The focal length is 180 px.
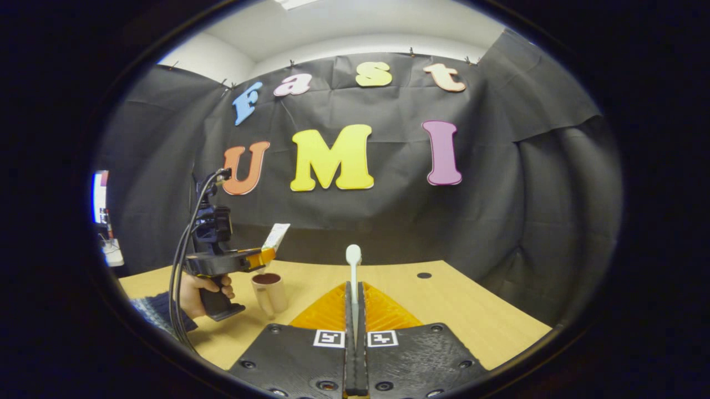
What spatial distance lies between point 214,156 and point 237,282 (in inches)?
35.25

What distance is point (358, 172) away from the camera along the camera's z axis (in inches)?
27.84

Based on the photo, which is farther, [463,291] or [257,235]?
[257,235]

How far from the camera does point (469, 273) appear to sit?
2.109 feet

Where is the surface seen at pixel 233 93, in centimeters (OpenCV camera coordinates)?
(-97.7, -98.8, 86.0)

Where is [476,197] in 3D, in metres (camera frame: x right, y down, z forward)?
(0.496, -0.034, 0.626)

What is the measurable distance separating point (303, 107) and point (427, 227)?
883 millimetres

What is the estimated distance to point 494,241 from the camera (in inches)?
24.06

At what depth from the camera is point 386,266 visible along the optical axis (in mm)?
695

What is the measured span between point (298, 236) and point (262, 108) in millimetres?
867

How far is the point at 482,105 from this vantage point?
0.598 metres

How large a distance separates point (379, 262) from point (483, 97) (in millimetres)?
1106

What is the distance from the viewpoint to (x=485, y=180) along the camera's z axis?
0.615 m

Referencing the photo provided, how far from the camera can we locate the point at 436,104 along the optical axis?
0.658 m

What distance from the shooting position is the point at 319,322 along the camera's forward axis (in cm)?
7.9

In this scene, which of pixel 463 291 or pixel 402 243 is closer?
pixel 463 291

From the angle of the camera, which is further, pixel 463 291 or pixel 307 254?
pixel 307 254
